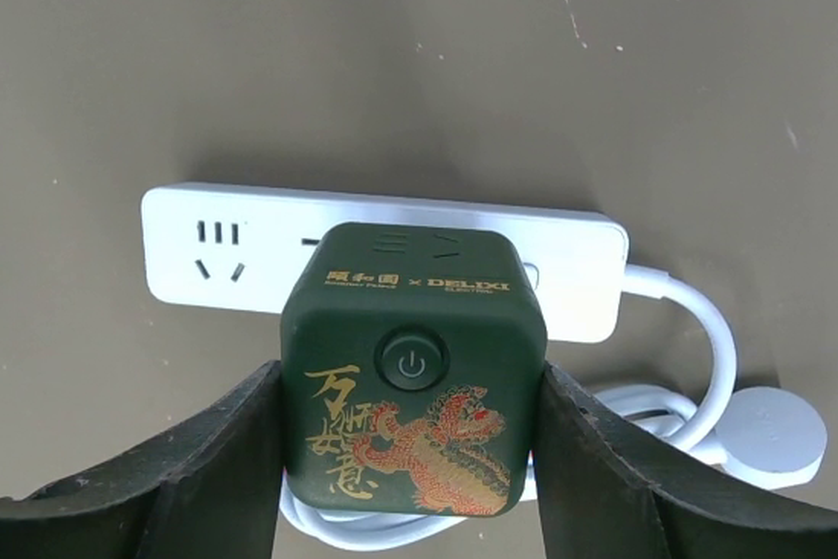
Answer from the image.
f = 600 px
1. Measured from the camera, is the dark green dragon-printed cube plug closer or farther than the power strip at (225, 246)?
closer
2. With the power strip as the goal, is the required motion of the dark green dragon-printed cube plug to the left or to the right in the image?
left
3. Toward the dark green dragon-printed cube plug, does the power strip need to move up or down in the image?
down
